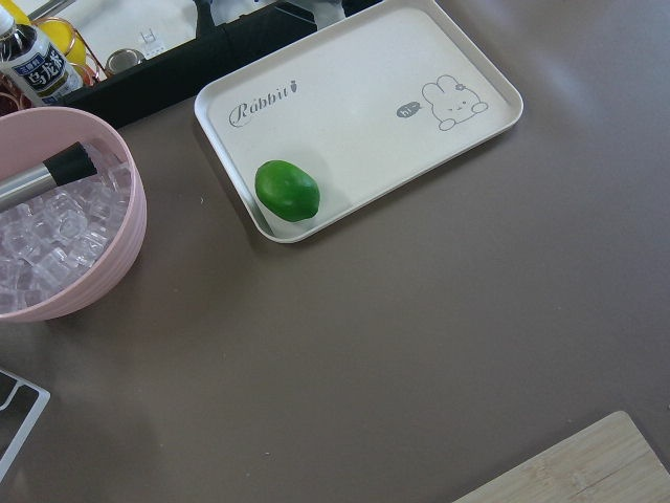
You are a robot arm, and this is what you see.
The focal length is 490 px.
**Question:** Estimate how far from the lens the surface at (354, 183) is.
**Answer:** Approximately 48.8 cm.

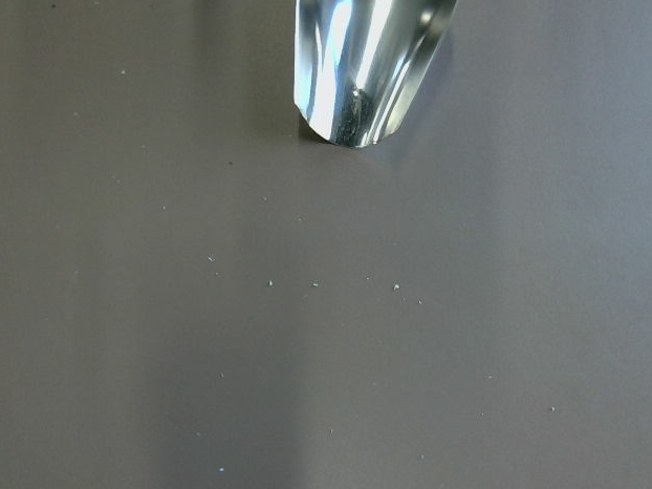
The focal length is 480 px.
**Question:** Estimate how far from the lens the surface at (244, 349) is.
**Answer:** Approximately 31.4 cm.

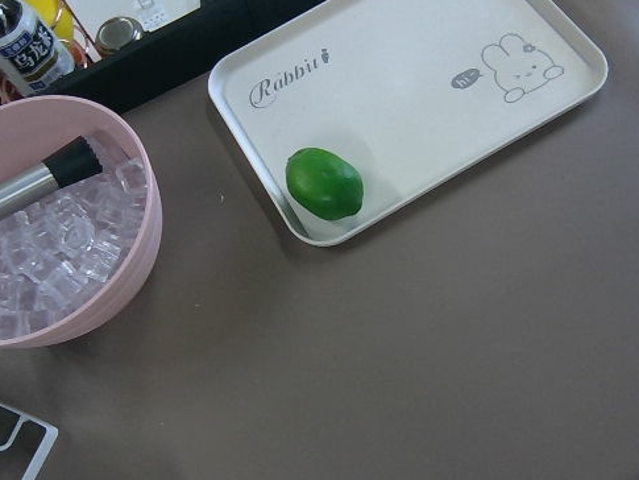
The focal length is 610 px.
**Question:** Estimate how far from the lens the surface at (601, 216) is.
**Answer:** Approximately 47.5 cm.

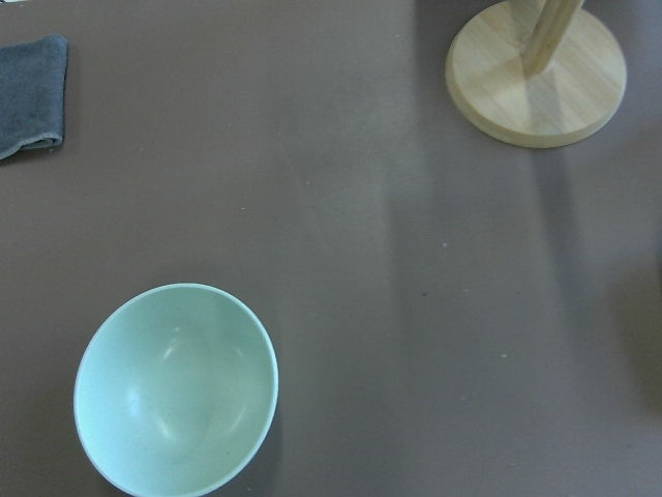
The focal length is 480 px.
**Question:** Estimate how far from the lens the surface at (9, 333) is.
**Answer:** Approximately 38.9 cm.

